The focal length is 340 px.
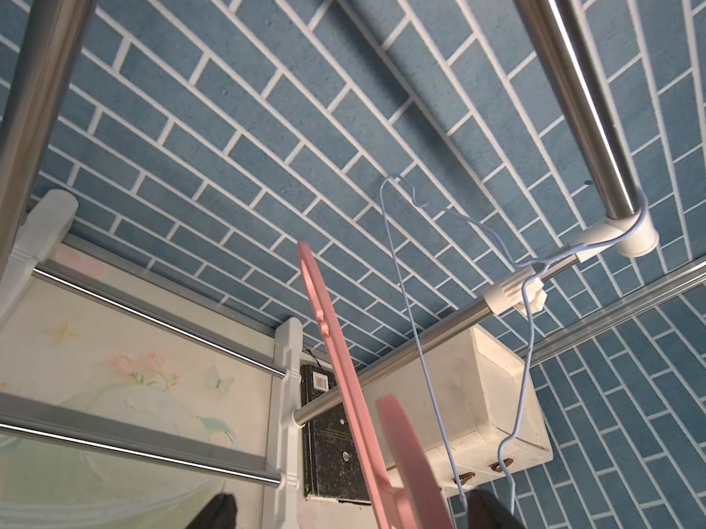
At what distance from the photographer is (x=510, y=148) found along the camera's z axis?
471 mm

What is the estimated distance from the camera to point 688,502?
52.7cm

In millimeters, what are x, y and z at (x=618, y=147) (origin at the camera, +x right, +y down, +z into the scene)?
(185, -74, 250)

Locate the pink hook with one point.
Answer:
(407, 452)

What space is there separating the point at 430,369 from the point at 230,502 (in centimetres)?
56.1

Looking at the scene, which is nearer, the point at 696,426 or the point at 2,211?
the point at 2,211

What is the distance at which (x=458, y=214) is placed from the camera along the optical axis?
532mm

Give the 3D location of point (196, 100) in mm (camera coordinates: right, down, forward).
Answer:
(-172, -165, 395)

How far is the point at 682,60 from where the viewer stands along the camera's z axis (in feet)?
1.36

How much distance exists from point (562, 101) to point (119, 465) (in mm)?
508

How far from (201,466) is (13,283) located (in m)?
0.27

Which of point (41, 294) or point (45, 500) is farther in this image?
point (41, 294)

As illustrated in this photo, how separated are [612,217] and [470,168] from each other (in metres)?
0.22

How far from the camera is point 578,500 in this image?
0.62 m

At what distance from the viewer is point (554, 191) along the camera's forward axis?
1.714ft

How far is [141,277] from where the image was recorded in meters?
0.51

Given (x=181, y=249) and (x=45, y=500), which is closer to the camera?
(x=45, y=500)

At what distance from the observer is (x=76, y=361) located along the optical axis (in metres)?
0.38
